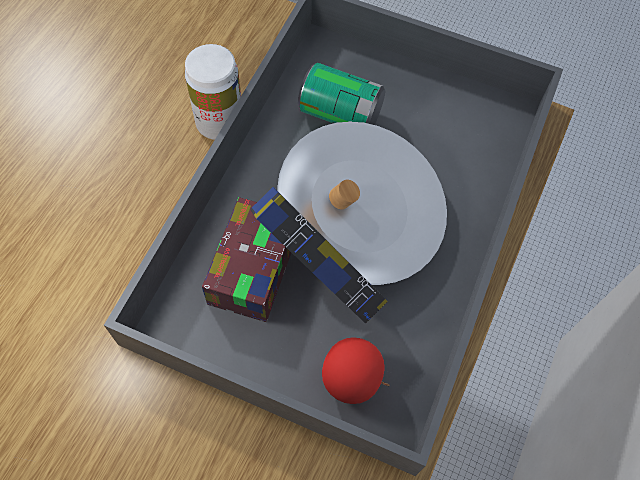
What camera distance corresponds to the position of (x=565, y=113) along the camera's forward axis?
3.525 feet

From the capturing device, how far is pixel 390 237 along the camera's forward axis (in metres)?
0.943

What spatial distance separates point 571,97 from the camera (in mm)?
2103

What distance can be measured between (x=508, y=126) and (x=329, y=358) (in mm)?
471

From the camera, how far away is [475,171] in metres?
1.020

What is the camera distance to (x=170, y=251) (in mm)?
917

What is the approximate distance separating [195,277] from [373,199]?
0.854ft

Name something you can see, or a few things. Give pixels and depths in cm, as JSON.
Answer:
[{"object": "box", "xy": [317, 254], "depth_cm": 81.4}, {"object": "cylinder", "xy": [344, 194], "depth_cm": 91.2}]

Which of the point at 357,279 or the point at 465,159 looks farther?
the point at 465,159

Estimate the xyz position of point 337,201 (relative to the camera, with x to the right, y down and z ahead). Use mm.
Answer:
(23, -50, 921)

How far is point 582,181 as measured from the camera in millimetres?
1973

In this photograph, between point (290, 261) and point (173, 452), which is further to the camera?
point (290, 261)

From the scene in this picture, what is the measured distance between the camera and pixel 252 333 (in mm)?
902

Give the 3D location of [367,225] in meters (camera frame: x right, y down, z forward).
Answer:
(0.063, -0.019, 0.941)

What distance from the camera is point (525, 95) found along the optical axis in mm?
1078

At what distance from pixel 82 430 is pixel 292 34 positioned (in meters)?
0.629

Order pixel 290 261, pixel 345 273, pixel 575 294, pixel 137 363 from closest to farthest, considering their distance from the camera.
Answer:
pixel 345 273 → pixel 137 363 → pixel 290 261 → pixel 575 294

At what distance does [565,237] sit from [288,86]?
1102 mm
